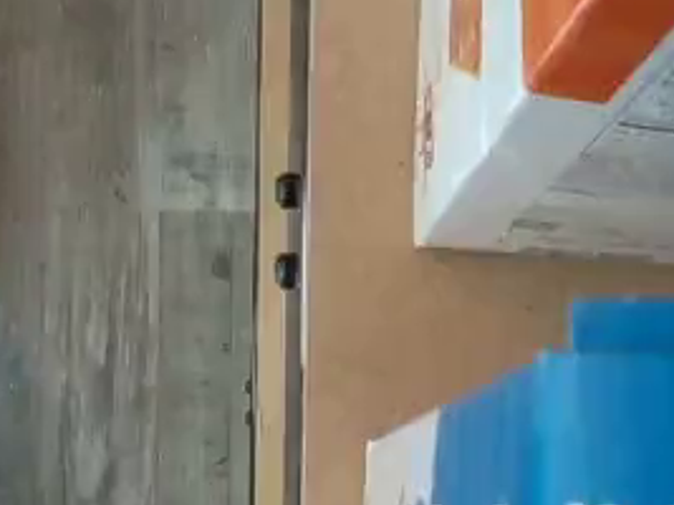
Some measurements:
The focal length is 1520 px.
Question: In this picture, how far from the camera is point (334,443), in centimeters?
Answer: Looks like 32.6 centimeters.

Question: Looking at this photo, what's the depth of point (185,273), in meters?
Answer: It's roughly 1.058 meters from the lens.

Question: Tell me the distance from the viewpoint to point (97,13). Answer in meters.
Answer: Looks like 1.084 meters.

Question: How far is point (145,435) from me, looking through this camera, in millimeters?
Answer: That's 1037 millimeters.

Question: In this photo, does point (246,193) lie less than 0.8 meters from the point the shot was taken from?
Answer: No

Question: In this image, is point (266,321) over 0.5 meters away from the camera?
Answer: Yes

